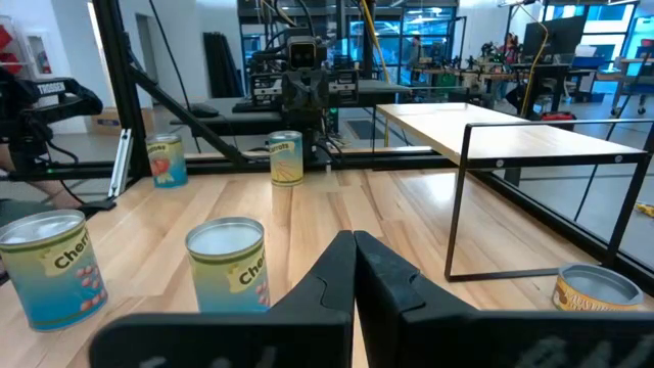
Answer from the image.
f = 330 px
Suppose a fan blew on the tin at pixel [591, 289] from the side that faces away from the centre of the picture. Which way would it get pushed, right or left? Answer in JSON. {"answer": "left"}
Would the tin at pixel [591, 289] sit on the right once the photo is rotated through 180 degrees? Answer in JSON. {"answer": "no"}
